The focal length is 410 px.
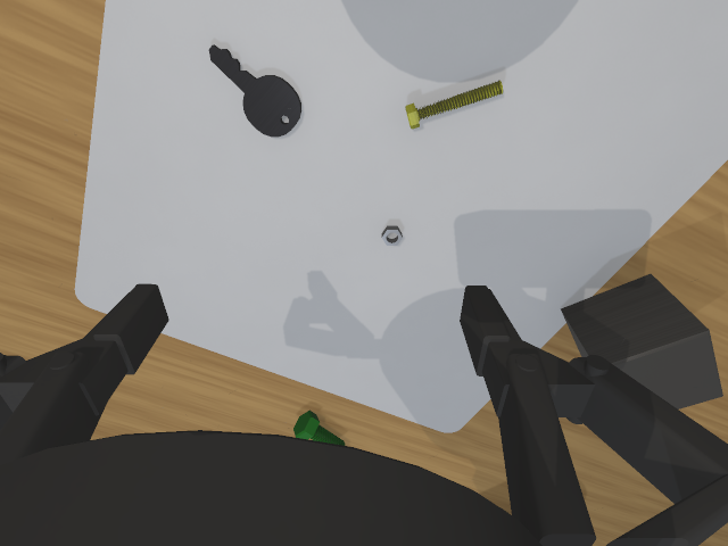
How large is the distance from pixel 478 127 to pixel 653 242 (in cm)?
11.8

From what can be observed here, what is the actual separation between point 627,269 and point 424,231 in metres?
0.117

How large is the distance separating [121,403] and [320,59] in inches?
11.16

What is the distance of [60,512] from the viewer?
0.099ft

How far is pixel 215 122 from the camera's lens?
19.2cm

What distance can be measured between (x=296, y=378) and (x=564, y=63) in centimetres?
23.8

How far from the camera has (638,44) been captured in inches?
6.64

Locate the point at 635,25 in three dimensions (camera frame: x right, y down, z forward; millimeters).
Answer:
(110, -101, 165)

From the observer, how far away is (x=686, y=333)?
7.48 inches

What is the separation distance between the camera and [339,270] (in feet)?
0.768

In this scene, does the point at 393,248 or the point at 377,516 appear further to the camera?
the point at 393,248

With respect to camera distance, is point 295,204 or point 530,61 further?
point 295,204

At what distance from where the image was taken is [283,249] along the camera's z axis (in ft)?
0.748

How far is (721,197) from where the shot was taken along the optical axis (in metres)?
0.203

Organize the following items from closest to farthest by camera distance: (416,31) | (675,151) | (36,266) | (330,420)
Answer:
(416,31) < (675,151) < (36,266) < (330,420)

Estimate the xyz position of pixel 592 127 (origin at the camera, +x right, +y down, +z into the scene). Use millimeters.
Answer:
(105, -67, 187)

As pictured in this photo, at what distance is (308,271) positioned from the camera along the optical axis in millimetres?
235

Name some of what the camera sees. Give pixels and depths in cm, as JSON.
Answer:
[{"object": "block", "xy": [648, 340], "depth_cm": 19.7}, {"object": "bolt", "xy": [452, 102], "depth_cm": 17.7}, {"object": "nut", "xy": [391, 230], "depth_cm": 21.3}, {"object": "key", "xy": [262, 96], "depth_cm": 18.2}]
